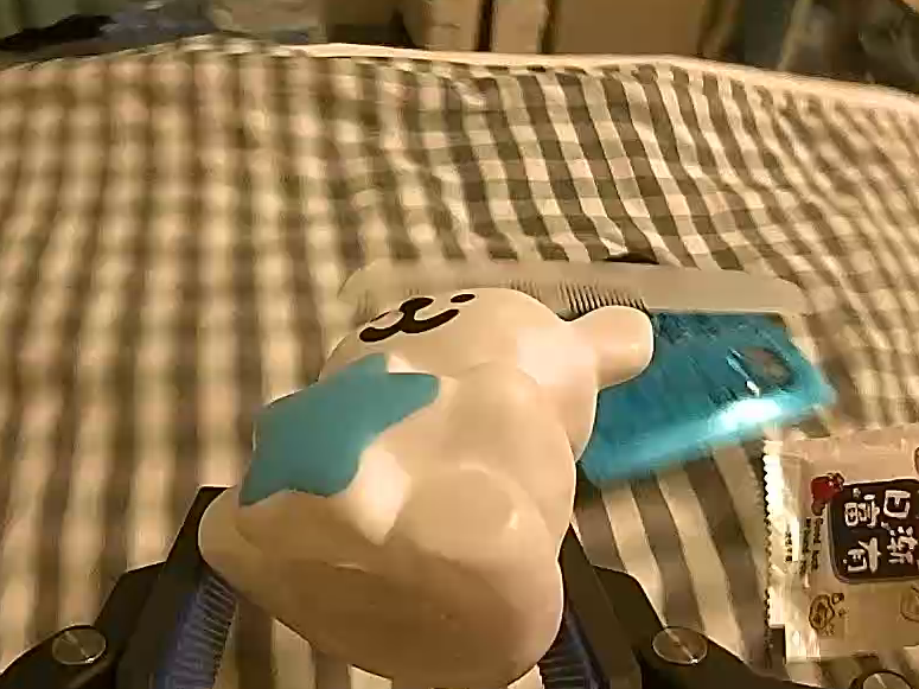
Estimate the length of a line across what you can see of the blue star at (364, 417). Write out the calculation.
Actual span ≈ 2.7 cm
Endpoints: (246, 477), (438, 381)
Apparent span = √((438 - 246)² + (477 - 381)²) = 215 px
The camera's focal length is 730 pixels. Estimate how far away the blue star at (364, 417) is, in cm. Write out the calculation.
Depth = focal length · actual span / apparent span = 730 · 2.7 / 215 = 9.2 cm
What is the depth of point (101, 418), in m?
0.180
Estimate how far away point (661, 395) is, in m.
0.196
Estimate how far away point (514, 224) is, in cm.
24.2
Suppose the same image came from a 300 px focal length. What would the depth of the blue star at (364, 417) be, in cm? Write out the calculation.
Depth = focal length · actual span / apparent span = 300 · 2.7 / 215 = 3.8 cm
